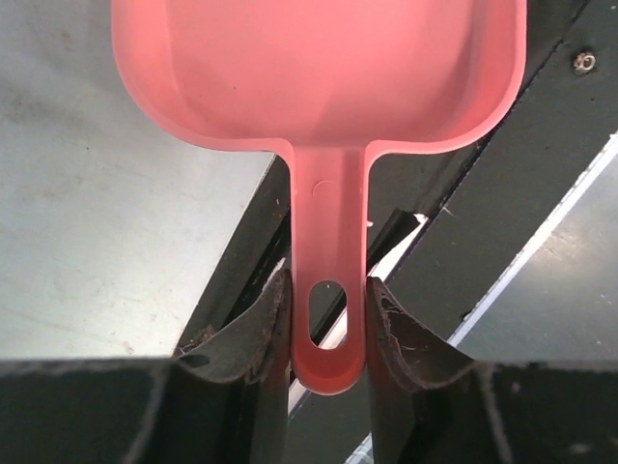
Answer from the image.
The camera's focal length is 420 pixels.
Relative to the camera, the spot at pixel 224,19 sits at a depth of 6.2 inches.
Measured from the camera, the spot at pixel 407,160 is 8.2 inches away.
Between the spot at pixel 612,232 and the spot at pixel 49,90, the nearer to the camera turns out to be the spot at pixel 49,90.
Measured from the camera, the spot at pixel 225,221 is 8.7 inches away.
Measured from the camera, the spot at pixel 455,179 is 8.4 inches away.
